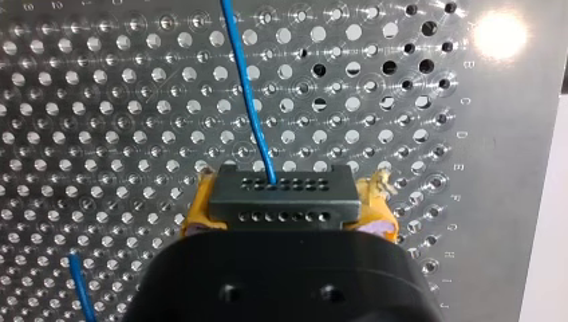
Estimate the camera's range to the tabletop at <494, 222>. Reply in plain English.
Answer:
It's 0.253 m away.
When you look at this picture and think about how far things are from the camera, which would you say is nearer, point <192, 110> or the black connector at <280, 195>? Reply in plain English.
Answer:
The black connector at <280, 195> sits closer.
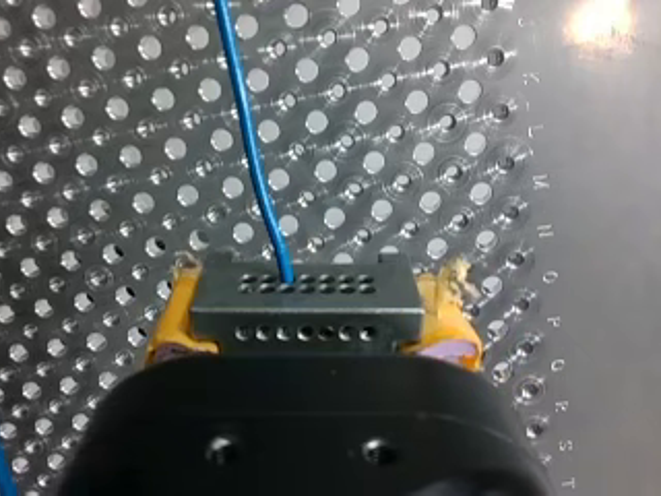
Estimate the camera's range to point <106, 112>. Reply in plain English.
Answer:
It's 0.256 m away.
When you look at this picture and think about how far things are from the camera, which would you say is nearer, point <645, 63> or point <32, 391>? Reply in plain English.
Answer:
Point <645, 63> sits closer.
